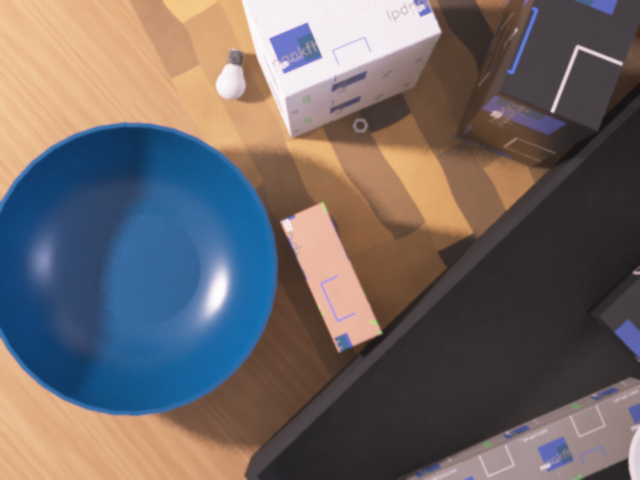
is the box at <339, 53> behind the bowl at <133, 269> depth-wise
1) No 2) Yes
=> 1)
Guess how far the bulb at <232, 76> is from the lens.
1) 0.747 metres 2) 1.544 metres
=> 1)
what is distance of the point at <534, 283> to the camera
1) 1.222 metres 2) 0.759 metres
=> 2)
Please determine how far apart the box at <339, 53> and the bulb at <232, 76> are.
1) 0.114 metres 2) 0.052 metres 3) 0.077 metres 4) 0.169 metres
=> 4)
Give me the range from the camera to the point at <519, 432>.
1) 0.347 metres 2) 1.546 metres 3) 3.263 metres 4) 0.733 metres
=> 4)
